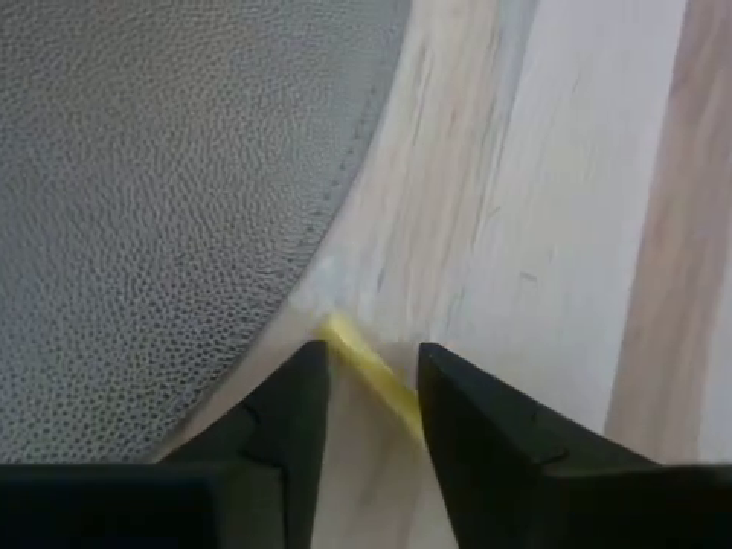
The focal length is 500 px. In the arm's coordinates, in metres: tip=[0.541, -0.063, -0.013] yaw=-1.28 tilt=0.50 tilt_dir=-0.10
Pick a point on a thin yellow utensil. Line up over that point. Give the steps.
Thin yellow utensil: pixel (363, 366)
Where the gripper would land: (370, 361)
Gap right in the picture ≈ -0.001 m
Gap up in the picture ≈ -0.001 m
Picture right, in the arm's axes = (cos(yaw), sin(yaw)) = (cos(-1.28), sin(-1.28)) = (0.287, -0.958)
Picture up, in the arm's axes = (-sin(yaw), cos(yaw)) = (0.958, 0.287)
Move = gap right × picture right + gap up × picture up = -0.001 × (0.287, -0.958) + (-0.001) × (0.958, 0.287) = (-0.001, 0.001) m
New position = tip + move = (0.541, -0.063) + (-0.001, 0.001) = (0.540, -0.062) m
Length of the move = √((-0.001)² + 0.001²) = 0.001 m
Lined up before the move (within 0.02 m)? 0.001 < 0.02, so yes
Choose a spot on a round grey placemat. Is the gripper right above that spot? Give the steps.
Round grey placemat: pixel (67, 200)
Where the gripper would land: (370, 361)
Gap right in the picture ≈ -0.066 m
Gap up in the picture ≈ 0.034 m
Picture right, in the arm's axes = (cos(yaw), sin(yaw)) = (cos(-1.28), sin(-1.28)) = (0.287, -0.958)
Picture up, in the arm's axes = (-sin(yaw), cos(yaw)) = (0.958, 0.287)
Move = gap right × picture right + gap up × picture up = -0.066 × (0.287, -0.958) + 0.034 × (0.958, 0.287) = (0.014, 0.073) m
New position = tip + move = (0.541, -0.063) + (0.014, 0.073) = (0.555, 0.010) m
Length of the move = √(0.014² + 0.073²) = 0.074 m
Lined up (within 0.02 m)? 0.074 ≥ 0.02, so no
